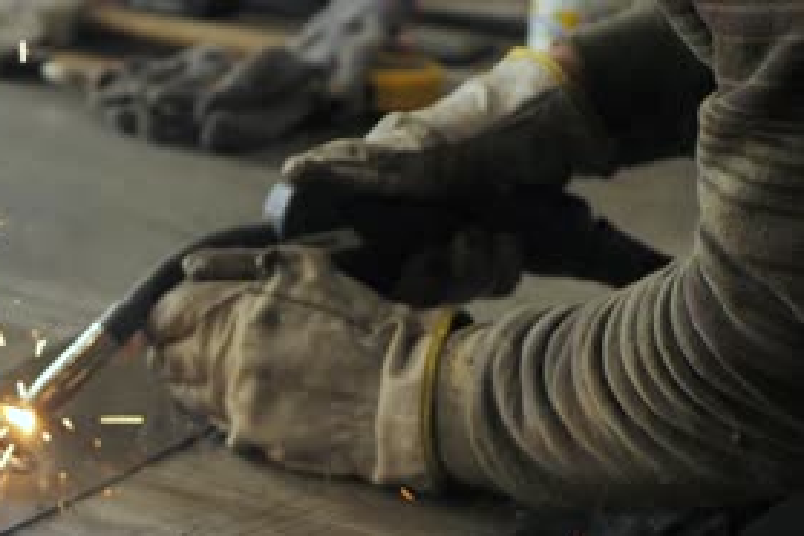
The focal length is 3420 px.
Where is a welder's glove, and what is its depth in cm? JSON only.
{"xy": [471, 139], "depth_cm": 232.3}
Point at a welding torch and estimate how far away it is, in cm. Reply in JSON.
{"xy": [376, 263], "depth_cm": 229.6}
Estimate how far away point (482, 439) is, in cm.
210.7
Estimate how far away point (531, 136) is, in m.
2.347
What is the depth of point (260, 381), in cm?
218.9
